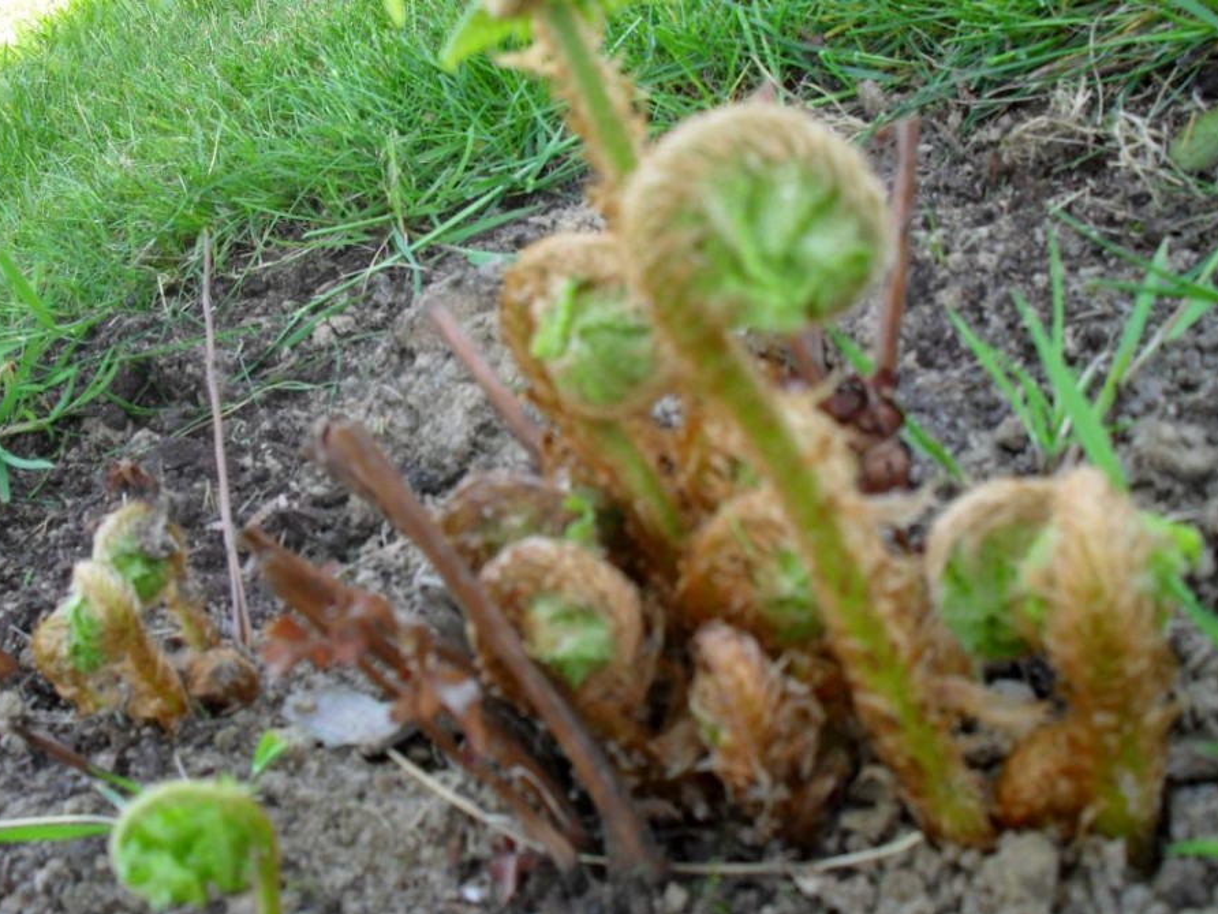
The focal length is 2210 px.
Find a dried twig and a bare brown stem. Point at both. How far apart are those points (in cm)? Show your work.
Dried twig: pixel (682, 869), depth ≈ 47.7 cm
Bare brown stem: pixel (493, 634), depth ≈ 44.2 cm
Gap across the image ≈ 6.5 cm
Depth gap = 47.7 − 44.2 = 3.5 cm
Total distance = √(gap across the image² + depth gap²) = √(6.5² + 3.5²) = 7.4 cm
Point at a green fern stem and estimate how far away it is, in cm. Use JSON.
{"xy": [834, 574], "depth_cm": 40.3}
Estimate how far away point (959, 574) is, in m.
0.42
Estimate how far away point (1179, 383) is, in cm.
55.3
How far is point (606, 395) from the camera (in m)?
0.43
